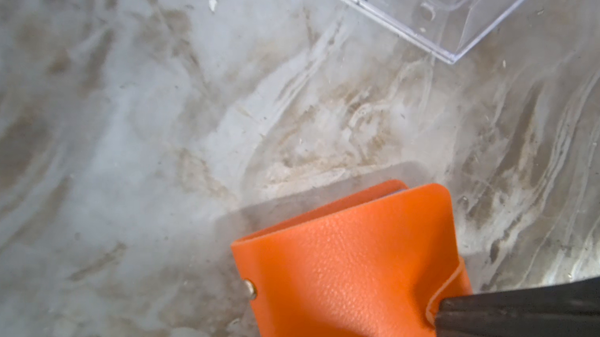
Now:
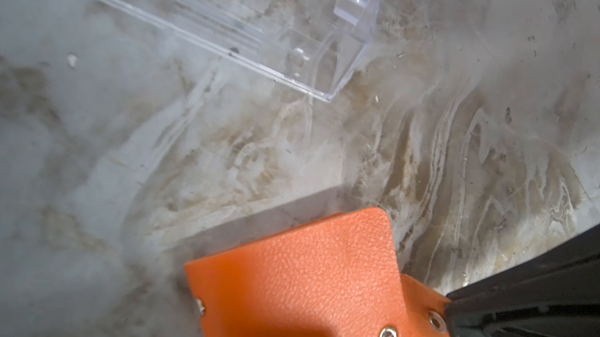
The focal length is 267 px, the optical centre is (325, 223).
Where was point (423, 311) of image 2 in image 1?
moved
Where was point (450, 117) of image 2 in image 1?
[585, 92]
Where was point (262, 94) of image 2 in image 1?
[384, 50]
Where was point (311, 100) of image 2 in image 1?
[433, 60]
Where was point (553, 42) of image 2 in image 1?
out of view
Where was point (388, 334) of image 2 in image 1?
hidden
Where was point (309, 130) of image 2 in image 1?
[426, 95]
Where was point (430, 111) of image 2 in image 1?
[563, 83]
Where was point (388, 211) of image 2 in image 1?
[496, 194]
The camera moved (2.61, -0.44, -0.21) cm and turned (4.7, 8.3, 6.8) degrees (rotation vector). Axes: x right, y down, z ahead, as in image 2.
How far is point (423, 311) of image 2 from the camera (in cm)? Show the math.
Match in image 1: it moved, so can't triangulate
Depth ≈ 11.6 cm
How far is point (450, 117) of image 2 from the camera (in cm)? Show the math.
Match in image 1: (585, 92)
Lens distortion: small, but non-square pixels can throw off triangulation
Depth ≈ 14.9 cm
